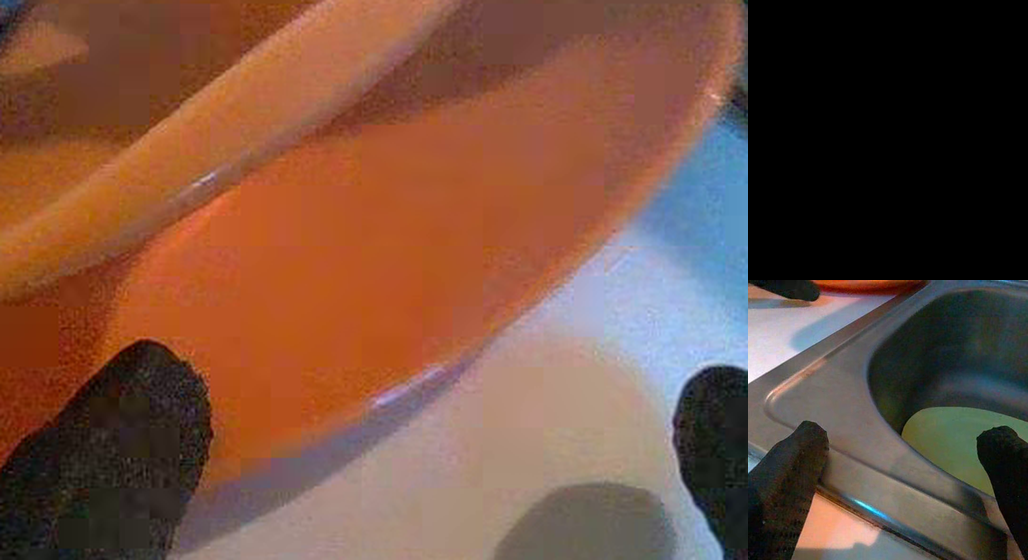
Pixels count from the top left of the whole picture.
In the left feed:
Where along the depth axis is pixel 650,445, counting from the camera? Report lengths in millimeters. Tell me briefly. The z-distance from the camera to pixel 650,445 is 112 mm.
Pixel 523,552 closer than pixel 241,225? yes
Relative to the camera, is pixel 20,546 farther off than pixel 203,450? no
